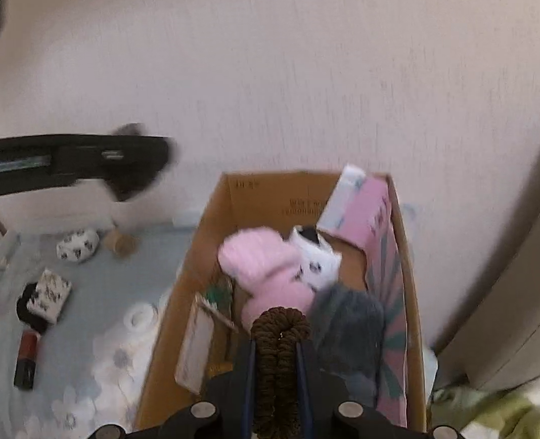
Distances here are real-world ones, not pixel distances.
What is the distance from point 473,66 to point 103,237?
0.52 meters

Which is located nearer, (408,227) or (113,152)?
(113,152)

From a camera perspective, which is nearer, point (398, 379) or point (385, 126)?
point (398, 379)

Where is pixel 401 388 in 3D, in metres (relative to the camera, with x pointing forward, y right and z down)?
(0.160, 0.084, 0.103)

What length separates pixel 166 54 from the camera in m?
0.26

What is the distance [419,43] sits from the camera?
0.22 meters

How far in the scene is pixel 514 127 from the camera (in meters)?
0.24

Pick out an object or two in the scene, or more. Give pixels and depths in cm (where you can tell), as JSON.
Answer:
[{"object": "blue floral mat", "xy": [81, 371], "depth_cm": 26.6}, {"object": "brown hair tie", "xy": [279, 371]}, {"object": "open cardboard box", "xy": [218, 225], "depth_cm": 29.3}]

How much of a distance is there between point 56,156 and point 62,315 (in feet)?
1.08

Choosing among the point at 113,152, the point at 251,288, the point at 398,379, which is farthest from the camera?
the point at 251,288

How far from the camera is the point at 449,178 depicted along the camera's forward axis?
0.30m

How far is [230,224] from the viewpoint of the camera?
0.33 metres

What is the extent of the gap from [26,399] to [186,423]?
0.36 m

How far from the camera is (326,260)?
295mm

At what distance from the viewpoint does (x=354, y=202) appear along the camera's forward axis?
30.8cm

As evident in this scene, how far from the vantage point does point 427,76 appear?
23.4cm

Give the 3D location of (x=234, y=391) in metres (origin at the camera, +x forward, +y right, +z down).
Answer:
(0.082, -0.011, 0.051)

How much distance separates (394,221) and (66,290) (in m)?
0.40
